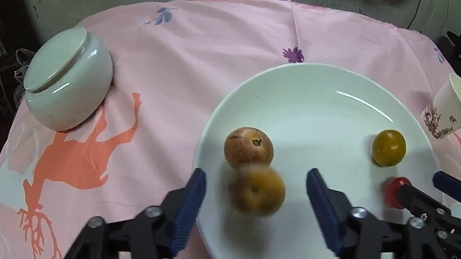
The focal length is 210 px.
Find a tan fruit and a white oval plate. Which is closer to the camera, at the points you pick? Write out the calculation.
Tan fruit: at (246, 145), depth ≈ 16.1 cm
White oval plate: at (322, 116), depth ≈ 22.0 cm
Compare the depths: 16.1 < 22.0
Closer to the camera: tan fruit
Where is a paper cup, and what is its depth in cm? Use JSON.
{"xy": [435, 118], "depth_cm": 20.3}
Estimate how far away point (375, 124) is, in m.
0.220
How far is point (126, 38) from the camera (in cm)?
26.2
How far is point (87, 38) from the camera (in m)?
0.171
